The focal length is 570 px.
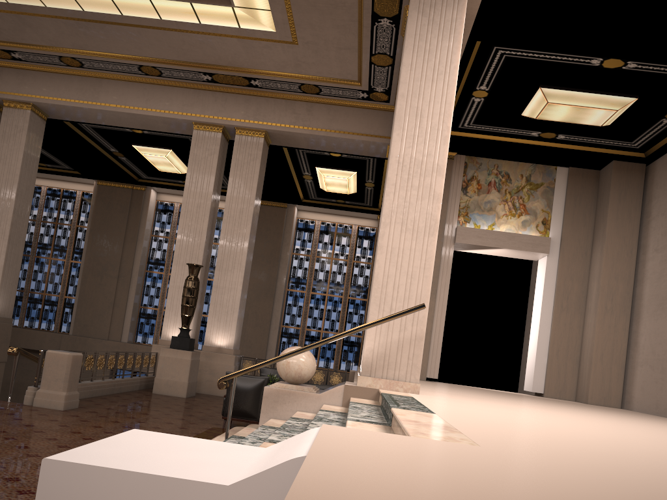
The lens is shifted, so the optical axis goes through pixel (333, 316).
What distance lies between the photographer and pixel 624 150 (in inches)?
488

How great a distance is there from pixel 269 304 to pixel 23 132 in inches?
359

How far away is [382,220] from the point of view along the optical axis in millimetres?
6942

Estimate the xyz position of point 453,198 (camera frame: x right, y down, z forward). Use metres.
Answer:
(2.82, -2.76, 13.47)

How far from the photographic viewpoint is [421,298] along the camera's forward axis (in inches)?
270

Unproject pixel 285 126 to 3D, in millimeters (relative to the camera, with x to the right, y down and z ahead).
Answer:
(-1130, -4467, 13542)

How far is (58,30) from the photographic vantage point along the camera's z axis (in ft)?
40.0

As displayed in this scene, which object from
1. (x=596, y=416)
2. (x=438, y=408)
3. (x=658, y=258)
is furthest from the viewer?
(x=658, y=258)

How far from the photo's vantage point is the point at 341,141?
45.0 feet

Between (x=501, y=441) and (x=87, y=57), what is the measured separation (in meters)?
13.6

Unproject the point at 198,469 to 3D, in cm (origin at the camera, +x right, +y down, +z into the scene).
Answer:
(-50, 58, 215)

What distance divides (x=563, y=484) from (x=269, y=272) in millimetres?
18629

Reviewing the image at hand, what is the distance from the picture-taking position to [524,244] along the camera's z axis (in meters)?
13.2

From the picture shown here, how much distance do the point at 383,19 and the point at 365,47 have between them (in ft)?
3.37

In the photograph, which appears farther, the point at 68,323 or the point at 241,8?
the point at 68,323

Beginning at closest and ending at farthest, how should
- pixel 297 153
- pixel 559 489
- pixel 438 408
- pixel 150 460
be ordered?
pixel 559 489 < pixel 150 460 < pixel 438 408 < pixel 297 153

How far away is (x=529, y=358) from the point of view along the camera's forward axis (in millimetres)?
13575

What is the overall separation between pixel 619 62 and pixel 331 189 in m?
9.77

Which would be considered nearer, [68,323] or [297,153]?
[297,153]

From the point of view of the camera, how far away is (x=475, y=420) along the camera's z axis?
4160 mm

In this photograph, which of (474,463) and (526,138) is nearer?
(474,463)

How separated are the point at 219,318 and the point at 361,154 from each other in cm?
541

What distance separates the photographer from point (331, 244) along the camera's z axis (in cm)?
2092
